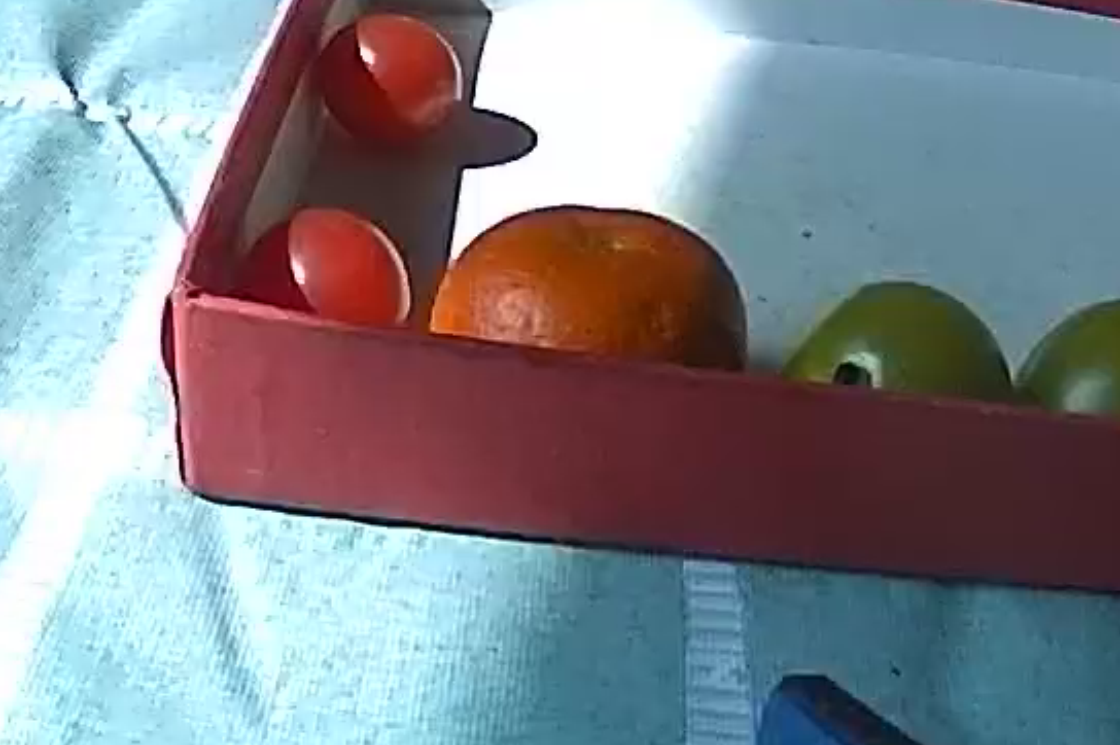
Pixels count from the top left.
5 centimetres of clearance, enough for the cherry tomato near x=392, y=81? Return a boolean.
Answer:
true
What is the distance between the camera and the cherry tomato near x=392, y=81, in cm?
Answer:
About 29.0 centimetres.
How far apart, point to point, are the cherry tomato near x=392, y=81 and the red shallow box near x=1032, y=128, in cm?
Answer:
It comes to 15.1 centimetres.
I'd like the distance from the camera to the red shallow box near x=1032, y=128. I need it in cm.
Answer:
It's 32.4 centimetres away.
